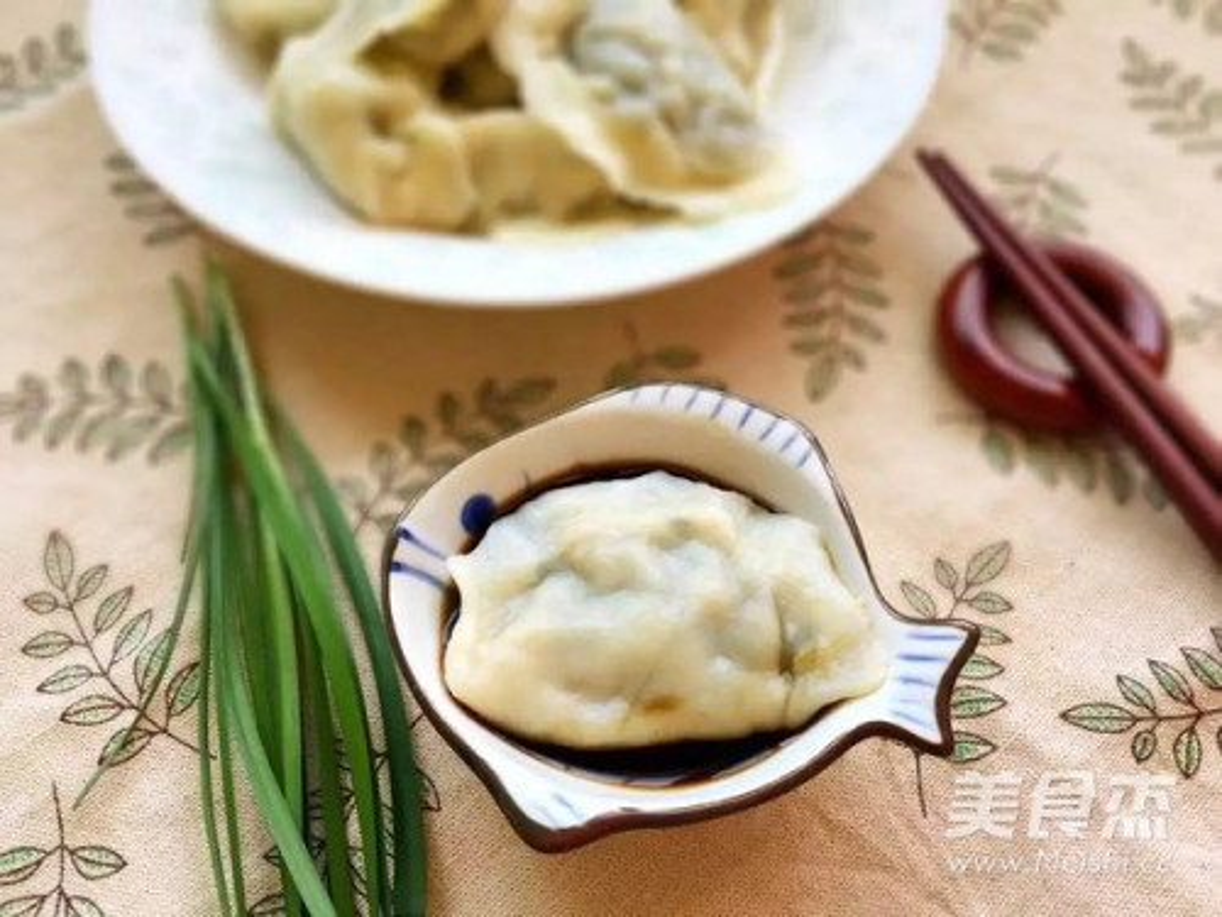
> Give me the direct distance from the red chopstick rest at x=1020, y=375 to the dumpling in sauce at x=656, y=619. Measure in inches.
approx. 5.6 in
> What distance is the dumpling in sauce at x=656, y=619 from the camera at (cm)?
approx. 41.4 cm
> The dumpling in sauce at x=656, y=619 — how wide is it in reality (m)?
approx. 0.054 m
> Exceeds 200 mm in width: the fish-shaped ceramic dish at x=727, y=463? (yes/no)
no
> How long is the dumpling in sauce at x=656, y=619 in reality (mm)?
approx. 83 mm
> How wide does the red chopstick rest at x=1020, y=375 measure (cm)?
approx. 5.5 cm
